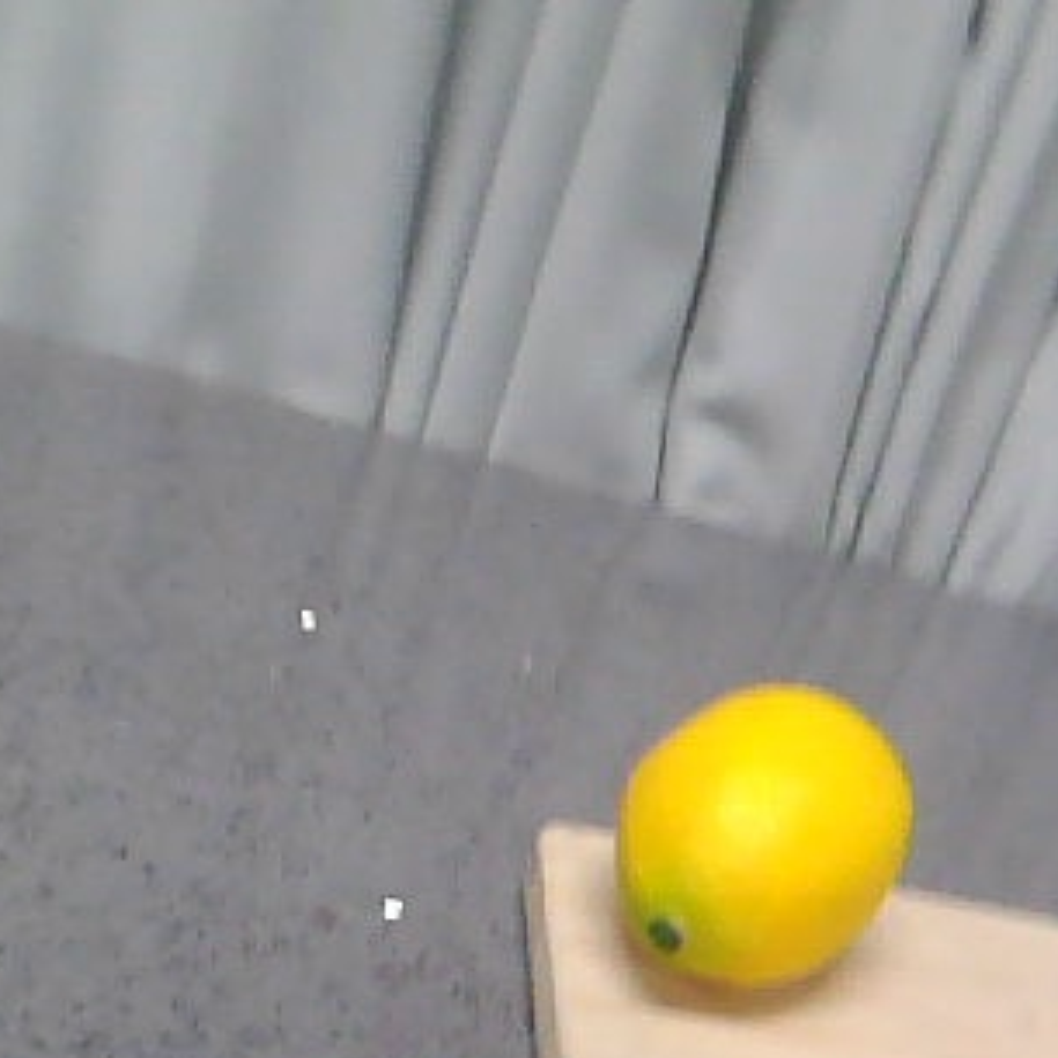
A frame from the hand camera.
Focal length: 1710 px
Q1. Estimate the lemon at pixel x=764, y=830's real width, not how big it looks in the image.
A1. 70 mm

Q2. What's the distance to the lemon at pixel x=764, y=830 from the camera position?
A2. 380 mm

